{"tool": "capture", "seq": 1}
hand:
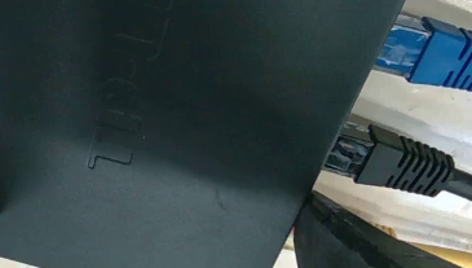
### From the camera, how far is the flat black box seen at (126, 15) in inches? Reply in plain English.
I'd estimate 4.5 inches.

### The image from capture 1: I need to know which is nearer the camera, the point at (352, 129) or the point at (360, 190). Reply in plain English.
The point at (352, 129) is in front.

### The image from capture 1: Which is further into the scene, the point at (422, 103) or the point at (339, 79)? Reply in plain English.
My answer is the point at (422, 103).

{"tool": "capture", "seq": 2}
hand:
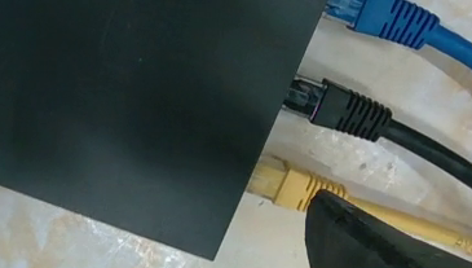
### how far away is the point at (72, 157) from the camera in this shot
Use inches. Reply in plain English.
Estimated at 6.5 inches.

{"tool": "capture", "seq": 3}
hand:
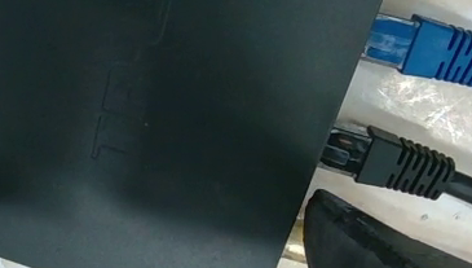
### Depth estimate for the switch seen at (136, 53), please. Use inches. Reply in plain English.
Depth: 5.1 inches.

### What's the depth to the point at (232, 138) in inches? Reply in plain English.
About 5.4 inches from the camera.

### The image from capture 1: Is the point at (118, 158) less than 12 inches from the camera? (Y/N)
Y

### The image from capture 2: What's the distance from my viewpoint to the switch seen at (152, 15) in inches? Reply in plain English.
About 6.0 inches from the camera.

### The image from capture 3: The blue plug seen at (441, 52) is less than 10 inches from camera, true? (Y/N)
Y

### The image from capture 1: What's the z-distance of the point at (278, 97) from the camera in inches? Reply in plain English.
I'd say 5.0 inches.

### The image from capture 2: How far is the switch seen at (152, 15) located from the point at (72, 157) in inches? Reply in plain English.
Roughly 1.9 inches in a straight line.

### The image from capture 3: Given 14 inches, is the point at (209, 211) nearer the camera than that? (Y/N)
Y

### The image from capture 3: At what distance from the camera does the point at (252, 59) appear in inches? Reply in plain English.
Somewhere near 5.1 inches.

